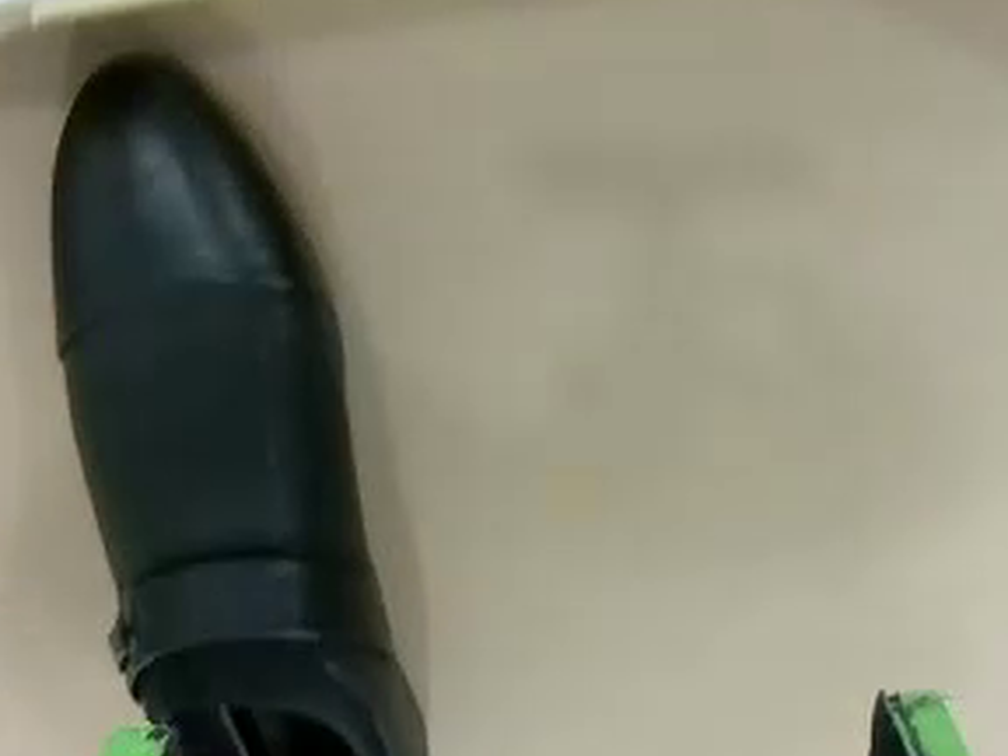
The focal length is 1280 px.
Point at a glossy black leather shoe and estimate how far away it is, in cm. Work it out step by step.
Pixel: (190, 295)
Opposite edges: (107, 539), (353, 486)
Apparent span = sqrt((353 - 107)^2 + (539 - 486)^2) = 252 px
Real span ≈ 6.7 cm
Depth = focal length * real span / apparent span = 1280 * 6.7 / 252 = 34.0 cm
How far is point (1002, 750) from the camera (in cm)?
40.2
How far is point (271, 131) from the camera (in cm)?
36.8
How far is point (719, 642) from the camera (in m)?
0.40
